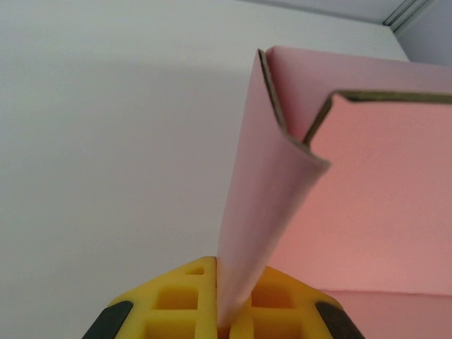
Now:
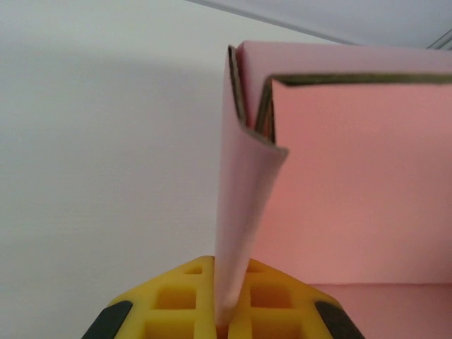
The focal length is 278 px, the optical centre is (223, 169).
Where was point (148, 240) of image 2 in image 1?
[88, 210]
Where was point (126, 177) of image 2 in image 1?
[67, 155]
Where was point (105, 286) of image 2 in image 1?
[47, 251]
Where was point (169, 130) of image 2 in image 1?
[111, 109]
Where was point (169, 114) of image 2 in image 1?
[111, 93]
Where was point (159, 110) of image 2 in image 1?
[102, 91]
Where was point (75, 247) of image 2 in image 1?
[18, 219]
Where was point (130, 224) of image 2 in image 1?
[71, 196]
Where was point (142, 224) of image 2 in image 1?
[82, 196]
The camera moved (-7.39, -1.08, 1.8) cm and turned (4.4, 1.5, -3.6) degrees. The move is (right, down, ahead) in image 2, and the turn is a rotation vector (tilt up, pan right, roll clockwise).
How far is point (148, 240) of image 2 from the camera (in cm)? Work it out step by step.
Same point in image 1: (88, 210)
Lens distortion: small
Corrected for the turn = (88, 210) rotated by (-4.4, -1.5, 3.6) degrees = (74, 224)
Parallax in x = 74 − 148 = -74 px
Pixels from centre = 74 − 223 = -149 px
Depth = (focal length × move right − pixels from centre × move ahead) ÷ parallax = (278 × (-7.39) − (-149) × 1.8) ÷ (-74) = (-2054.42 − (-268.2)) ÷ (-74) = -1786.22 ÷ (-74) = 24.1 cm
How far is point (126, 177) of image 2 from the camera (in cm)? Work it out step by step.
Same point in image 1: (67, 155)
Lens distortion: small
Corrected for the turn = (67, 155) rotated by (-4.4, -1.5, 3.6) degrees = (58, 166)
Parallax in x = 58 − 126 = -68 px
Pixels from centre = 58 − 223 = -165 px
Depth = (focal length × move right − pixels from centre × move ahead) ÷ parallax = (278 × (-7.39) − (-165) × 1.8) ÷ (-68) = (-2054.42 − (-297)) ÷ (-68) = -1757.42 ÷ (-68) = 25.8 cm
